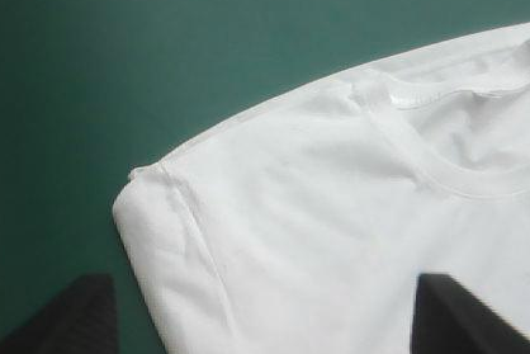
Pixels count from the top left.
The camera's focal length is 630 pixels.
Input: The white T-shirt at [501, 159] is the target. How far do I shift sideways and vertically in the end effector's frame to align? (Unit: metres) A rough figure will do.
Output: The gripper should go 0.17 m to the right and 0.09 m down.
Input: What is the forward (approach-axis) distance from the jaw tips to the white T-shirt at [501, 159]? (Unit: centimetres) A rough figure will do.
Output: 32 cm.
